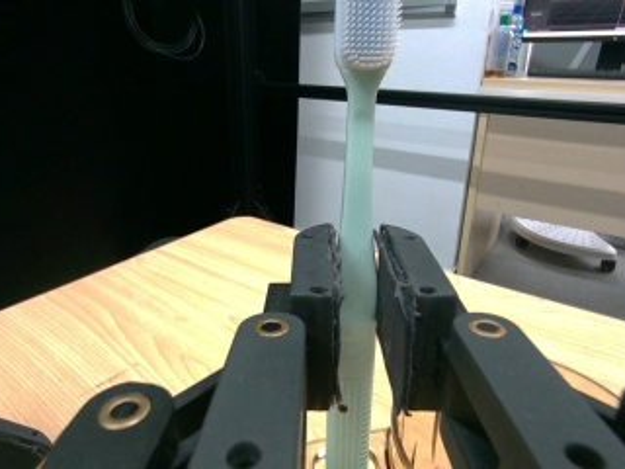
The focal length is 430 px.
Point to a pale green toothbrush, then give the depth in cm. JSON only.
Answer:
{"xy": [356, 147], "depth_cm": 10.4}

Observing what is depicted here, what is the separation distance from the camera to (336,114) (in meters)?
1.595

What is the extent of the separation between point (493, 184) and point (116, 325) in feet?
4.445

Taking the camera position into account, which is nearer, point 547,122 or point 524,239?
point 547,122

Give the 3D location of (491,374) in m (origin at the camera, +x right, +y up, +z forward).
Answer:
(0.025, -0.020, 0.060)

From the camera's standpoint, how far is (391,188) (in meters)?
1.602

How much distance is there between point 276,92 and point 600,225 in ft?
3.647

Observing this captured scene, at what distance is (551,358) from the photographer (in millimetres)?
302

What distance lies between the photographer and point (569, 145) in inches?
49.73

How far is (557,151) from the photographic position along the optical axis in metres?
1.286

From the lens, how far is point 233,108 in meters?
1.508

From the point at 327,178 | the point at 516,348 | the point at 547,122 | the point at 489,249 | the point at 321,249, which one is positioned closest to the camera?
the point at 516,348

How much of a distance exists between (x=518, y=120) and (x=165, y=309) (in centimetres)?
130.3

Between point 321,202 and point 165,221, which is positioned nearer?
point 165,221

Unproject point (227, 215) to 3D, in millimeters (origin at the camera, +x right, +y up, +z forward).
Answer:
(-342, 75, 1717)

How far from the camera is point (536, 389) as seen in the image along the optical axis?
0.186ft

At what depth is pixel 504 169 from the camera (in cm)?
138.8

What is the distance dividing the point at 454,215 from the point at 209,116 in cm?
95.9
